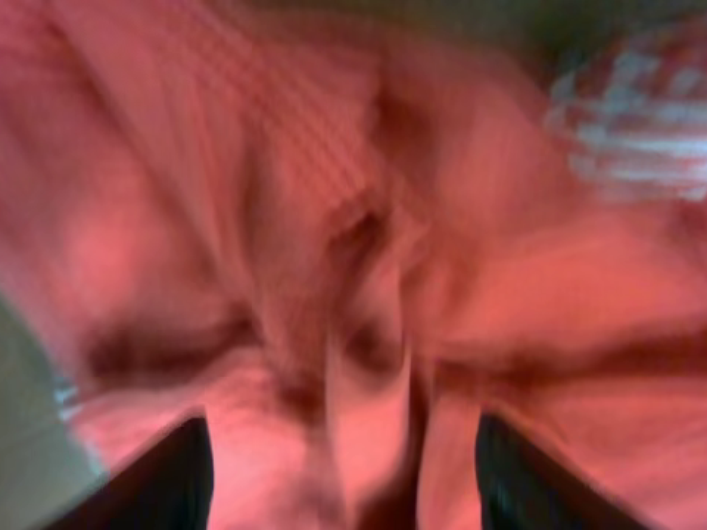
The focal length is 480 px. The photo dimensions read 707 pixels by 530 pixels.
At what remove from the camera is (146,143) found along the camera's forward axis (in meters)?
0.12

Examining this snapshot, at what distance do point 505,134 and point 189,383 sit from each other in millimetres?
127

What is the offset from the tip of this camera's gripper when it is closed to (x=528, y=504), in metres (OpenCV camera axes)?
(0.028, 0.001, -0.025)

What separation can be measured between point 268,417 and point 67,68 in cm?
11.9

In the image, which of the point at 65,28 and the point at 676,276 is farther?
the point at 676,276

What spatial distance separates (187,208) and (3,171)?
0.158 feet

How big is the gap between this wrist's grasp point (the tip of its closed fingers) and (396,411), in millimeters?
69

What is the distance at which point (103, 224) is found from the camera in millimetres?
132

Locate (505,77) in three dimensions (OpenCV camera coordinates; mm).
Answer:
(37, -45, 115)

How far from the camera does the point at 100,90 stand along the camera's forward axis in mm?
114

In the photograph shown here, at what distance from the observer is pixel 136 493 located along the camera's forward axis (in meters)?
0.06

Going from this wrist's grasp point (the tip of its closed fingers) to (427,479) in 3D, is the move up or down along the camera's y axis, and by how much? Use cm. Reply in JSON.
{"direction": "down", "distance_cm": 4.4}

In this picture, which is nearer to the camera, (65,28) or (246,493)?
(65,28)

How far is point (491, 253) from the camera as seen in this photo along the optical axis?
0.460ft

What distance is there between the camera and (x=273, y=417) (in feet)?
0.54

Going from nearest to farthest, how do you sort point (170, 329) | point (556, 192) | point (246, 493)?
point (556, 192) < point (170, 329) < point (246, 493)

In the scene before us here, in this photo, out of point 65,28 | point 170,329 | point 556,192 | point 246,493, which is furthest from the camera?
point 246,493

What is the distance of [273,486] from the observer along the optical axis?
0.577 feet

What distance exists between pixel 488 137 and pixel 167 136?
81 mm

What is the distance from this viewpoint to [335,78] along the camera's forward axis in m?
0.11

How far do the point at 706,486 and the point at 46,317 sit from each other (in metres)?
0.25

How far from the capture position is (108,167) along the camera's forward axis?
124 mm

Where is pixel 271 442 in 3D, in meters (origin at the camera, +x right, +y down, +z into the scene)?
(-0.029, 0.063, 0.168)

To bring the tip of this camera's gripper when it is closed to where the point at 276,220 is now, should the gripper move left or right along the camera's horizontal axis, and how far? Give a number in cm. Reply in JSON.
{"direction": "left", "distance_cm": 2.0}

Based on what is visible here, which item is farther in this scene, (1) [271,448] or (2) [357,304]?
(1) [271,448]

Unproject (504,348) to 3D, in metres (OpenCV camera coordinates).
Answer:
(0.050, 0.027, 0.158)

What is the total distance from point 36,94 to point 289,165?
63 mm
